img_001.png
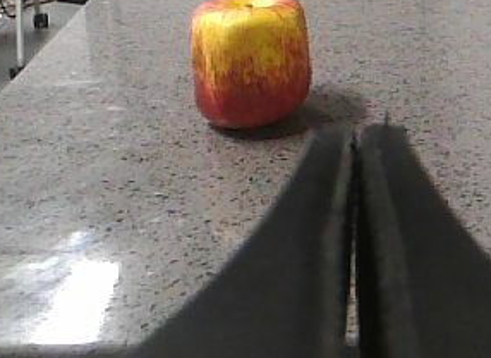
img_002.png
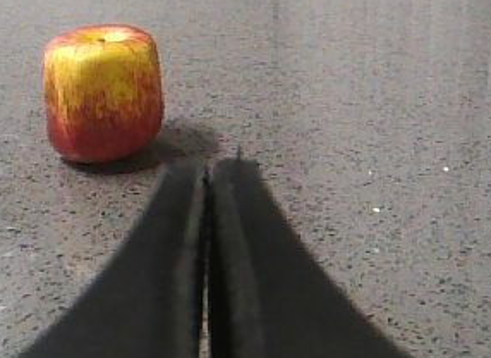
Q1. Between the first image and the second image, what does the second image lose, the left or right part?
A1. left

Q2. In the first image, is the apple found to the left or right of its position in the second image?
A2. right

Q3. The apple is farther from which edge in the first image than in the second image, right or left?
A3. left

